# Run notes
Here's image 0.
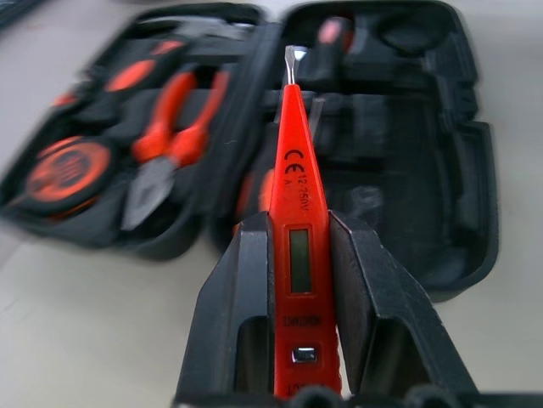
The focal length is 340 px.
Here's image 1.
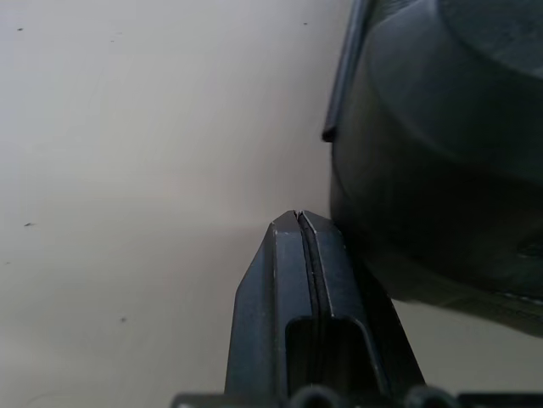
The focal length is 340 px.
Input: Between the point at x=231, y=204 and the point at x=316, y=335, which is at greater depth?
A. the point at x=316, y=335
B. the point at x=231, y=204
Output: B.
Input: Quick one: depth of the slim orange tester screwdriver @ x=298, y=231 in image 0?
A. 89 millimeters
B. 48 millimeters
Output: A.
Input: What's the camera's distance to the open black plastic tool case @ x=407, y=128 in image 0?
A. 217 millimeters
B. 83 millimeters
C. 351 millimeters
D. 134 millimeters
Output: A.
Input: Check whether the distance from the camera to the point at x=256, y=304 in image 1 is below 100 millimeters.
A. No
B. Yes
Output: B.
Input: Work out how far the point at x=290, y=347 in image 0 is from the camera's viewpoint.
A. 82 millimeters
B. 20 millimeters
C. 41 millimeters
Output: A.
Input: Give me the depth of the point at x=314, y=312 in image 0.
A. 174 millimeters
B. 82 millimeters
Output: B.
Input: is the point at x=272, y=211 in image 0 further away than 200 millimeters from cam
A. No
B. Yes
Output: A.
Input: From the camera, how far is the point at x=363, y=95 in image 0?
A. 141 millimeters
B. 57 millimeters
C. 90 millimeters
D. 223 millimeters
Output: D.
